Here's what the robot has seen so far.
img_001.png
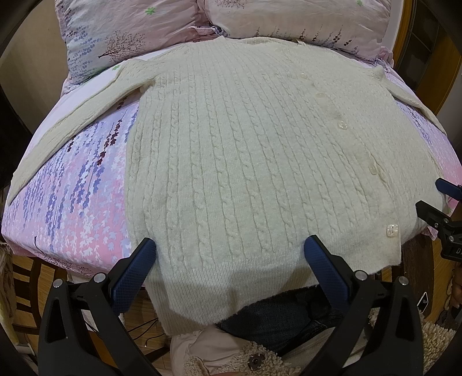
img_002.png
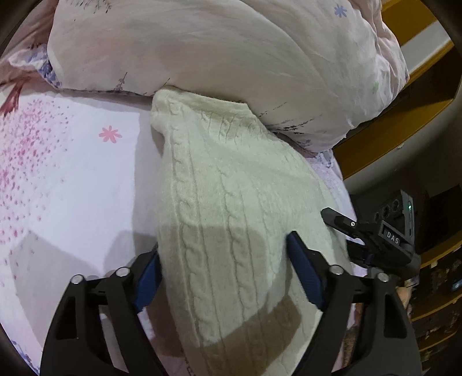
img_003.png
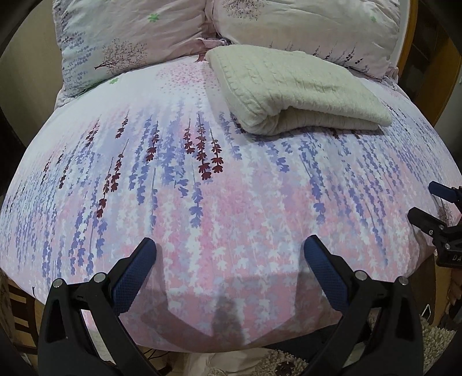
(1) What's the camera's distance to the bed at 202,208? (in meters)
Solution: The bed at 202,208 sits about 0.131 metres away.
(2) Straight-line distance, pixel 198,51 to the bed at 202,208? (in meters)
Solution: The distance is about 0.404 metres.
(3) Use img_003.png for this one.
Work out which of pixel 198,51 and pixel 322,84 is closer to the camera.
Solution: That's pixel 322,84.
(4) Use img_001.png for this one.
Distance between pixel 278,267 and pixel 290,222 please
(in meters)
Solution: About 0.032 metres.
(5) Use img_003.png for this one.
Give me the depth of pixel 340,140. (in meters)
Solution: Pixel 340,140 sits about 0.172 metres away.
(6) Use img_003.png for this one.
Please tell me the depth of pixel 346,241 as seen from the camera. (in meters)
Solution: 0.113 metres from the camera.
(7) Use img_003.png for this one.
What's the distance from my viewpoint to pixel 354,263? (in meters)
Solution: Roughly 0.102 metres from the viewpoint.
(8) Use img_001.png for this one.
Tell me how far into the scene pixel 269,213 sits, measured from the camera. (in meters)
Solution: It's 0.123 metres away.
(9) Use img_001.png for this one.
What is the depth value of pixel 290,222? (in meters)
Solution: Roughly 0.120 metres.
